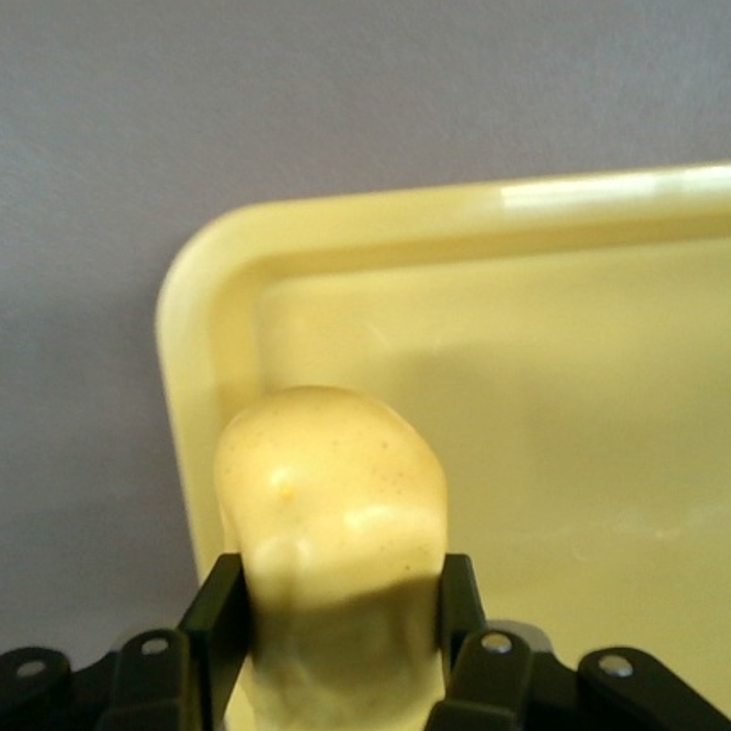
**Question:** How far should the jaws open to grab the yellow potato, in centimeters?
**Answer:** ~4 centimeters.

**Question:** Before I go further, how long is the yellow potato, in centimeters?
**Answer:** ~8 centimeters.

